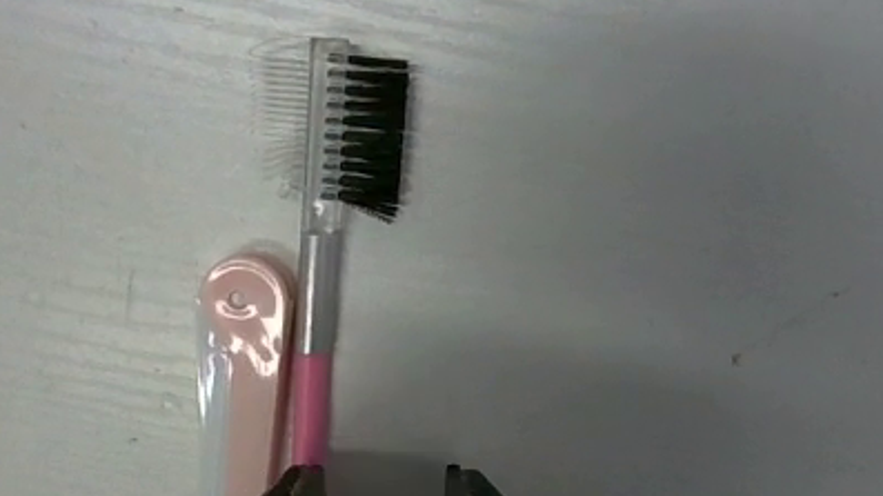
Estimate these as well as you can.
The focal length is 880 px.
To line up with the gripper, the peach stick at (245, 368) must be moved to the right in this image.
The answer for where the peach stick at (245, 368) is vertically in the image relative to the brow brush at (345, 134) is down.
